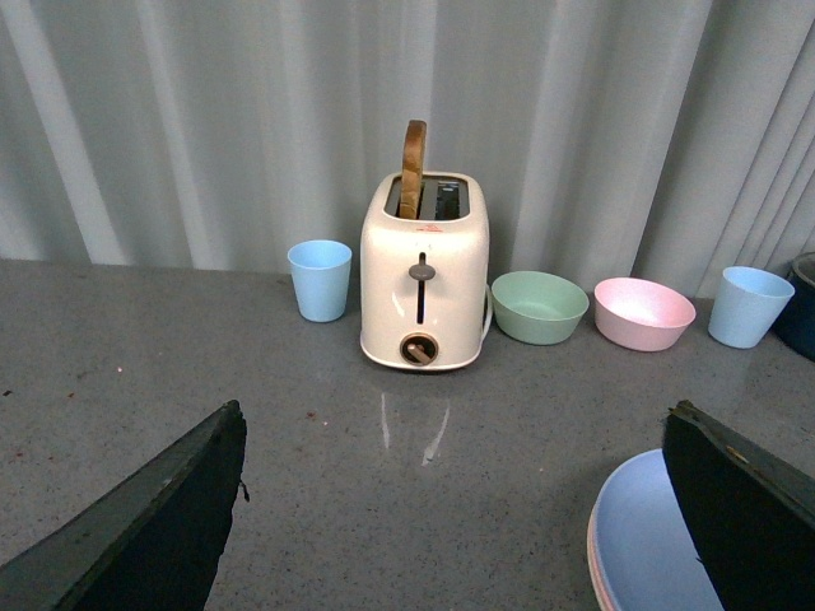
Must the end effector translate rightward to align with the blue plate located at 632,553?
Yes
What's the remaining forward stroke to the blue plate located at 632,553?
15.5 cm forward.
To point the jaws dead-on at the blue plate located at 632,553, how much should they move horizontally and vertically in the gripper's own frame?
15.7 cm right, 26.9 cm down.
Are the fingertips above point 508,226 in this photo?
No.
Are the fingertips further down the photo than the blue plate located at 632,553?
No.
